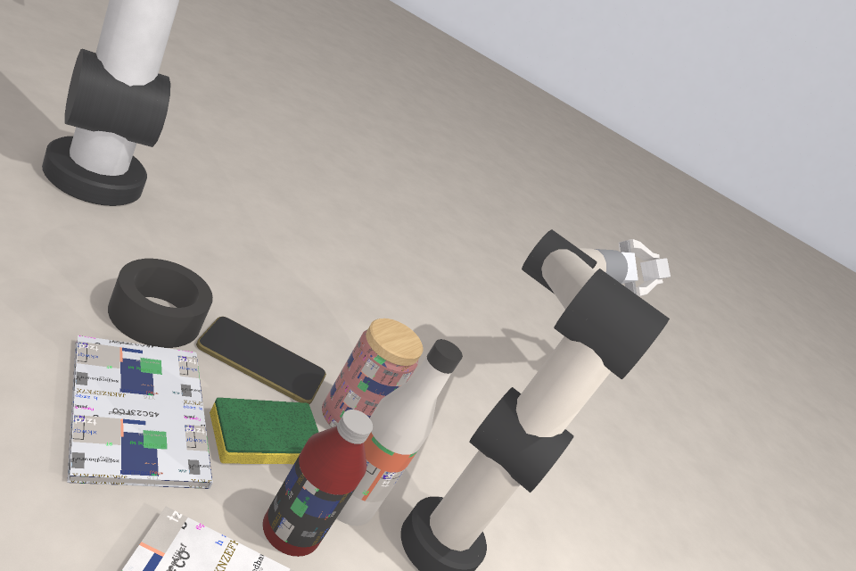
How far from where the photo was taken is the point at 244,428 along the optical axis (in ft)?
2.502

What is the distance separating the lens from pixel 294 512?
0.668 meters

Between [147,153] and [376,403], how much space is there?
643 millimetres

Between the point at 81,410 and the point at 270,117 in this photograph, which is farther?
the point at 270,117

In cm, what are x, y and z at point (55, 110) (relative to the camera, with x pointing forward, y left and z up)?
(115.2, 60.3, 28.4)

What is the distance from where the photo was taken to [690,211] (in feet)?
9.693

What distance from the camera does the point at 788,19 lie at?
130.66 inches

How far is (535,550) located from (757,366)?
1181 millimetres

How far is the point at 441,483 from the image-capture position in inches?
34.73

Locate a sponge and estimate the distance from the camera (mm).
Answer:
[260, 430], 772 mm

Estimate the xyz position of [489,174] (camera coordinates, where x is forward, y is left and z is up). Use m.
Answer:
(2.013, -0.173, 0.314)

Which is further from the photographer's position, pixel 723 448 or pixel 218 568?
pixel 723 448

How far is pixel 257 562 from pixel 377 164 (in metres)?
1.133

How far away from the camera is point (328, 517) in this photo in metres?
0.673

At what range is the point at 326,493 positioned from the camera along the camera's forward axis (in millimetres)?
651

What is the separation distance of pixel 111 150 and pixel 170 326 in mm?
320

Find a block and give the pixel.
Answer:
(655, 269)

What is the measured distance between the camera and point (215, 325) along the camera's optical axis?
902 millimetres

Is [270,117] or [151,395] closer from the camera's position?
[151,395]
